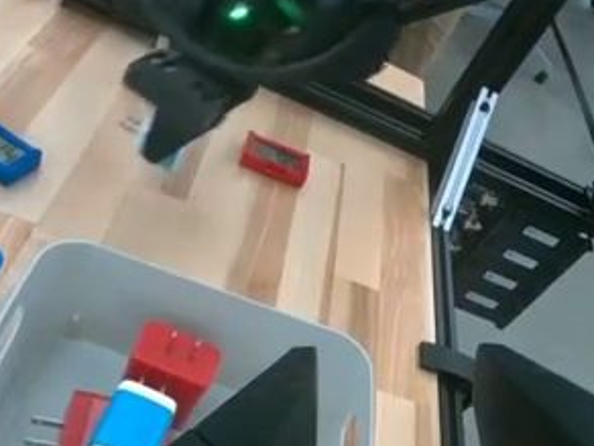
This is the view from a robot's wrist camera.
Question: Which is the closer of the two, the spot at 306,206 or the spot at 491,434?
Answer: The spot at 491,434

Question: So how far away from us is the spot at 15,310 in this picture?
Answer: 33.9 centimetres

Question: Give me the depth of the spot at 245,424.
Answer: 7.5 centimetres

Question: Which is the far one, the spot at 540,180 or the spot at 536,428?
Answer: The spot at 540,180

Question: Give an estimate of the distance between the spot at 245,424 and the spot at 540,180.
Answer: 77.7 centimetres

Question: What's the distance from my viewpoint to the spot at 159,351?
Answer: 36.5 centimetres

